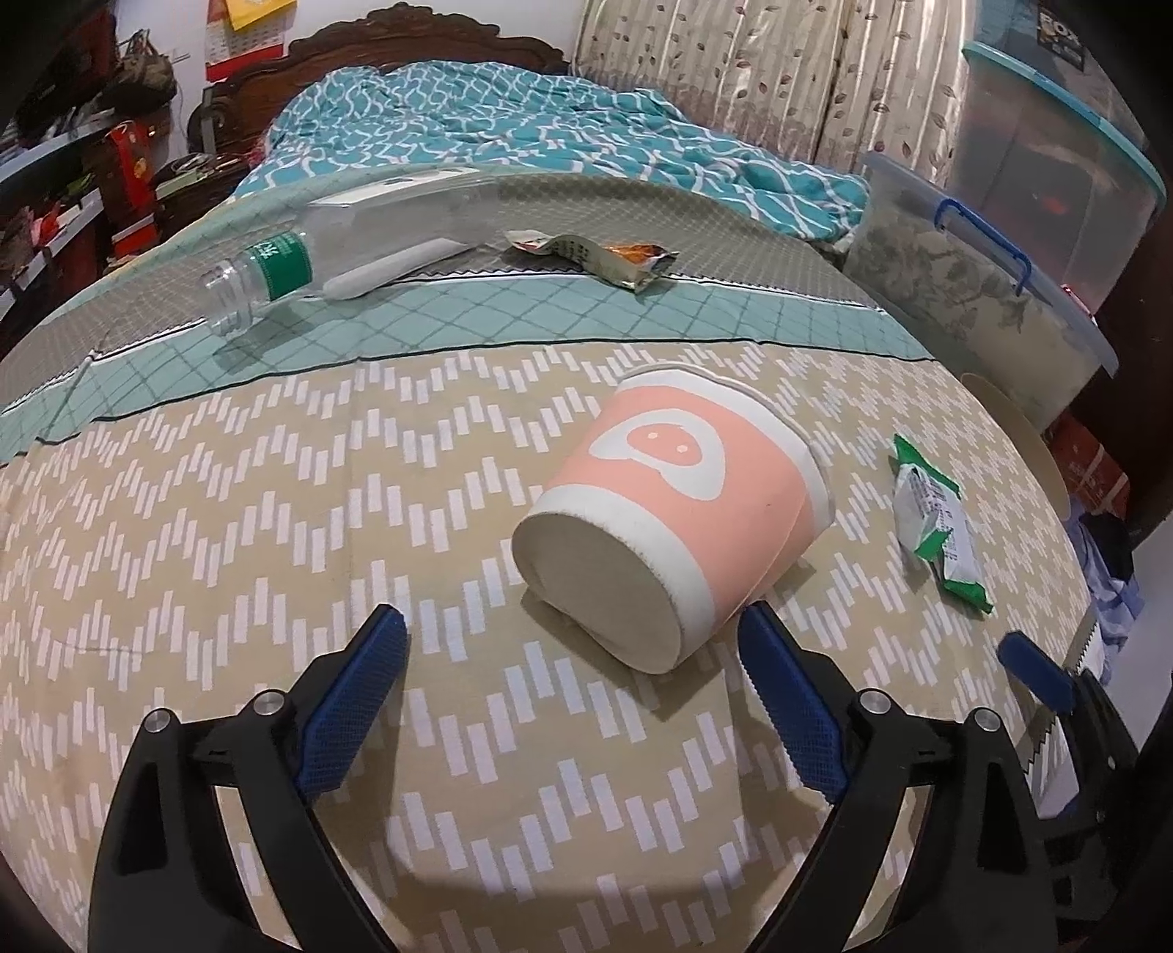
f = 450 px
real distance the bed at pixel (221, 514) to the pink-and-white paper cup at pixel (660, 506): 5.9 inches.
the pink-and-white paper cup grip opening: 2.4 inches.
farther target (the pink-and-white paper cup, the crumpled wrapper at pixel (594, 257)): The crumpled wrapper.
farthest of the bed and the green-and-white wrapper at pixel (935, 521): The green-and-white wrapper.
